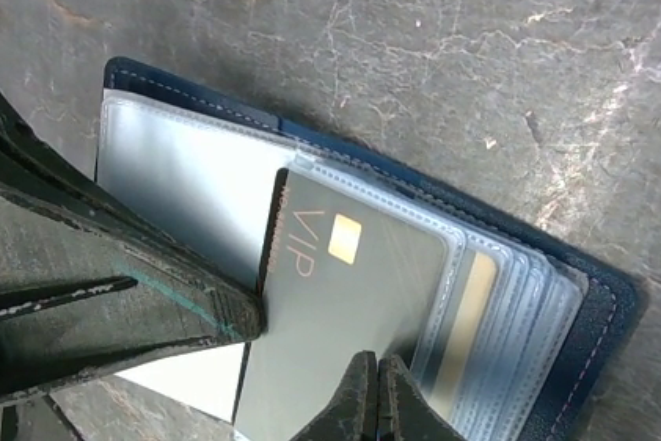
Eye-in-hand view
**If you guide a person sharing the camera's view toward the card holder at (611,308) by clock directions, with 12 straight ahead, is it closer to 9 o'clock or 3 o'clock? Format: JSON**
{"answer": "3 o'clock"}

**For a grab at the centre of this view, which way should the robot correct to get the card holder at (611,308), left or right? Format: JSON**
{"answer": "right"}

